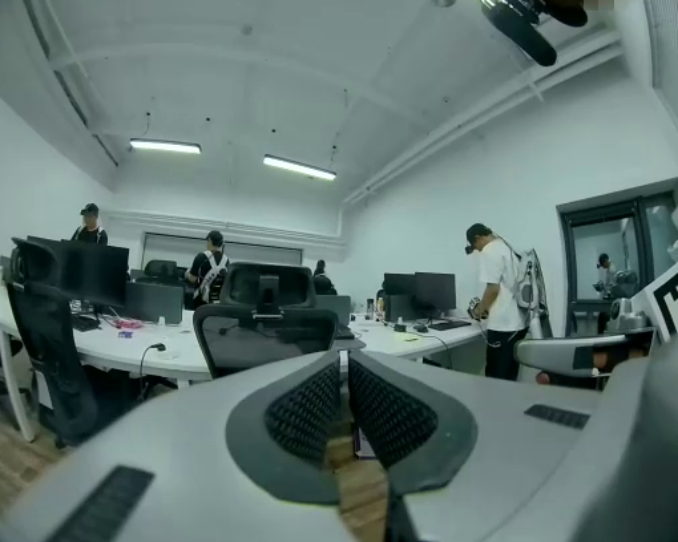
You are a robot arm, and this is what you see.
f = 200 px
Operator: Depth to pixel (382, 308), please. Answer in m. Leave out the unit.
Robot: 2.07
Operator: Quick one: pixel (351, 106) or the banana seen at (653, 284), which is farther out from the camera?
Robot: Not in the image.
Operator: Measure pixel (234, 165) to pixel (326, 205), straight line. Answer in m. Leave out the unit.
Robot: 2.13
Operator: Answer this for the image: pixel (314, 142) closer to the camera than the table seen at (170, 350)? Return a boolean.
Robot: False
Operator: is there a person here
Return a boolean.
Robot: True
